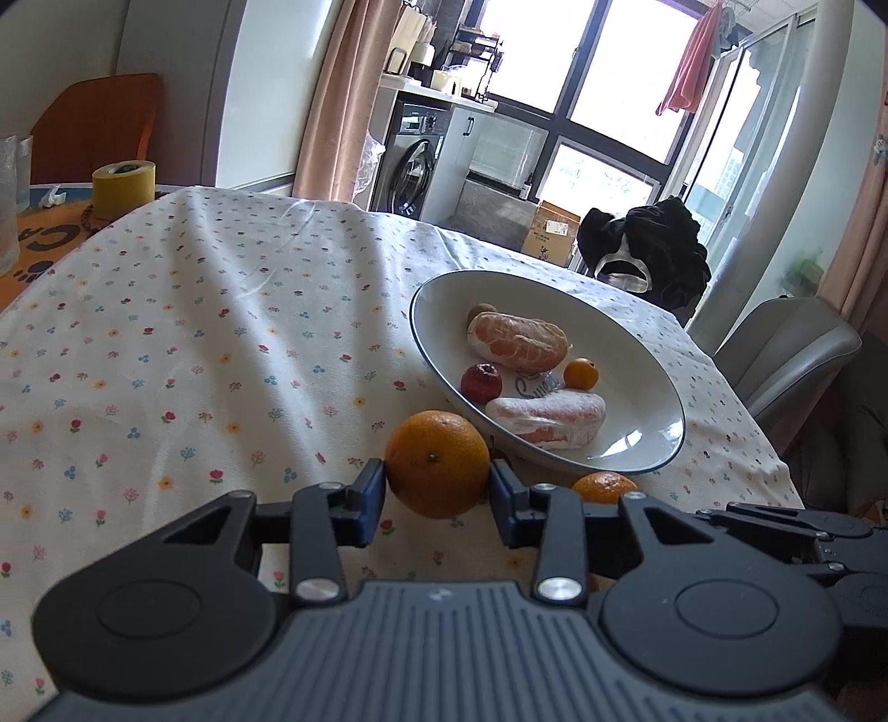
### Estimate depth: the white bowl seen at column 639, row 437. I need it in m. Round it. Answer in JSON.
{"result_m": 0.26}

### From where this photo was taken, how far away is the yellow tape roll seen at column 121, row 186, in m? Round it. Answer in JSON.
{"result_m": 0.31}

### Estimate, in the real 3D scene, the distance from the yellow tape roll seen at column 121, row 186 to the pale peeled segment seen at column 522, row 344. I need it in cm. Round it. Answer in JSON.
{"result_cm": 43}

